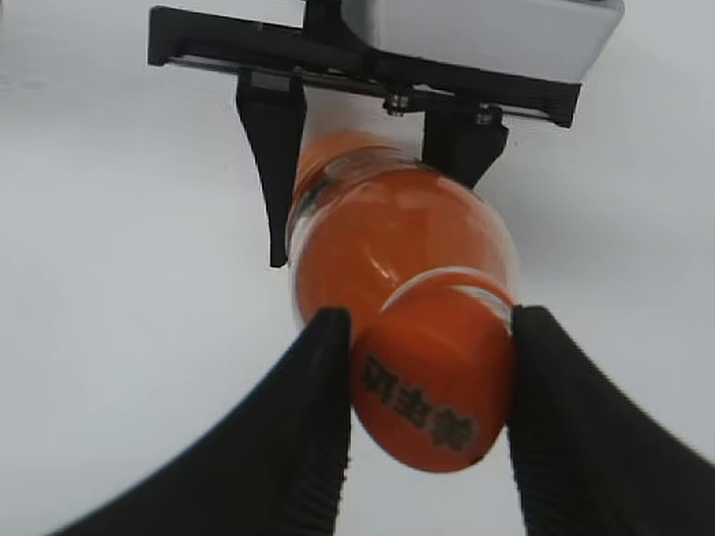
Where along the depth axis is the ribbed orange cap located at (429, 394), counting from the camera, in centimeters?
10.3 cm
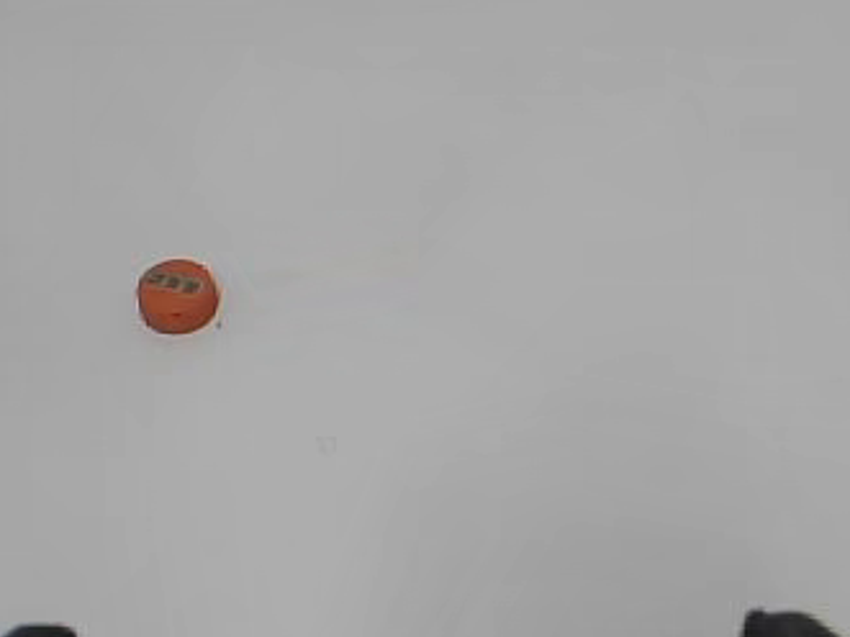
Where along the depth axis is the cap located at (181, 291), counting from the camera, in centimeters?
47.2 cm
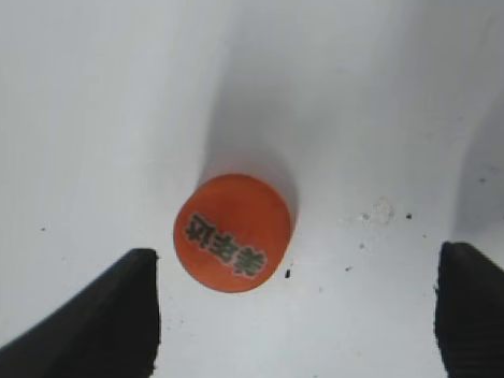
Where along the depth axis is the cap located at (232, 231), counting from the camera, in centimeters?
12.1 cm
